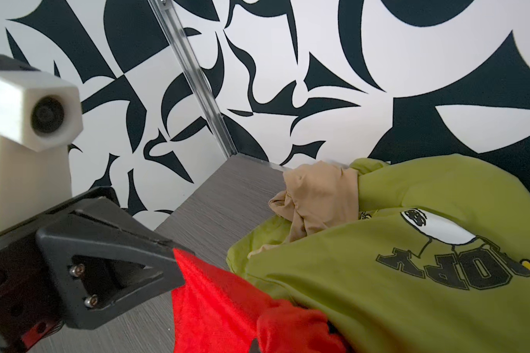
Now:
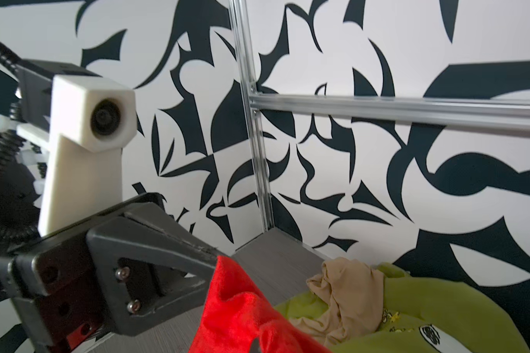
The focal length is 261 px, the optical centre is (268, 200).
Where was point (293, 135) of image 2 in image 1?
[216, 18]
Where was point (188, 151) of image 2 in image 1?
[85, 77]
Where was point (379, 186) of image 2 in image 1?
[333, 53]
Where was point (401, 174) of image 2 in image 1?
[357, 20]
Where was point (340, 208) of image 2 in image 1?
[296, 104]
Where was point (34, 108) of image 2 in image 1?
moved
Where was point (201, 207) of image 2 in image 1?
[134, 148]
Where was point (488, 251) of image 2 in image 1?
[489, 100]
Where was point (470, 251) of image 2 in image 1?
[464, 108]
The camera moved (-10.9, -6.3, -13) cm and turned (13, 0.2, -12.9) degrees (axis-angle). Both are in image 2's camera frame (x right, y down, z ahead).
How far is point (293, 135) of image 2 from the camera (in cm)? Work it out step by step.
Match in image 1: (216, 18)
Lens distortion: small, but non-square pixels can throw off triangulation
Depth ~ 71.1 cm
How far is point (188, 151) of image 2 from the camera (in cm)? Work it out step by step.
Match in image 1: (85, 77)
Lens distortion: small, but non-square pixels can throw off triangulation
Depth ~ 70.6 cm
